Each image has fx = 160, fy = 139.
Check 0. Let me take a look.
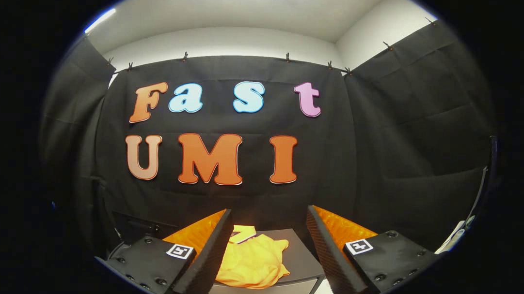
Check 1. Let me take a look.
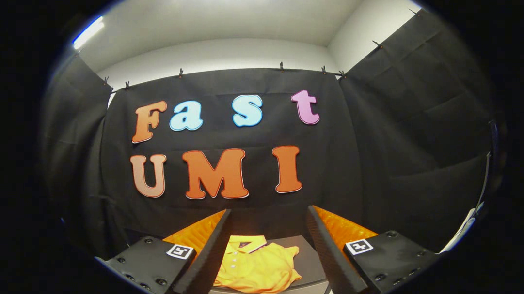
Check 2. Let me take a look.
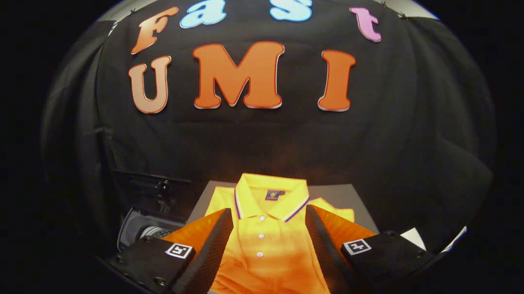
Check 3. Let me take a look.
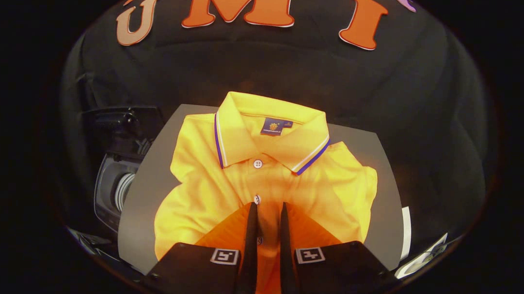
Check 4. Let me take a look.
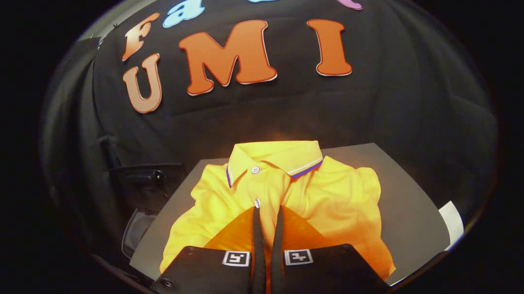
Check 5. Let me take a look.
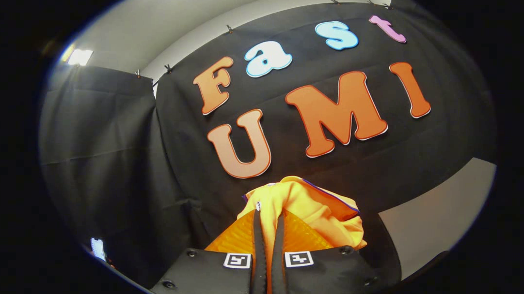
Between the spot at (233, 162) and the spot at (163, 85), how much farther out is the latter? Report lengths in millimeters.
~146 mm
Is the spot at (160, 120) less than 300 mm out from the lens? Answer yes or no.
No
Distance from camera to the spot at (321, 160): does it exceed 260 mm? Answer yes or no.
Yes
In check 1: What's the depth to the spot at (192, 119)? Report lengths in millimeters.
~897 mm
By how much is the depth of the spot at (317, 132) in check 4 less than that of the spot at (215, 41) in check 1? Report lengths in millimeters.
985 mm
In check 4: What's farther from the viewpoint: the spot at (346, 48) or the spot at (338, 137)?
The spot at (338, 137)
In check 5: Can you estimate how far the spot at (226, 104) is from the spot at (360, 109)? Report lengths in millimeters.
~603 mm
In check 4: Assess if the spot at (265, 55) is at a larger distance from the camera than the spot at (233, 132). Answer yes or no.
No
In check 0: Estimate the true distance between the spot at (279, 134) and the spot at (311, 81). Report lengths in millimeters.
~553 mm
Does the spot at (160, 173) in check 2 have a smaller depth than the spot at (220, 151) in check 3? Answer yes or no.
No
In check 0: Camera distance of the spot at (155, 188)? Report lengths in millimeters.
~758 mm
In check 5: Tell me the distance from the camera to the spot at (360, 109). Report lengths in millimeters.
~517 mm
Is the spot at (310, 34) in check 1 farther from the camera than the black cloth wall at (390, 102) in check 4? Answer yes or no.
Yes
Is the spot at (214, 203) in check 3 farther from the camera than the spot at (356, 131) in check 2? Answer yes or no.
No
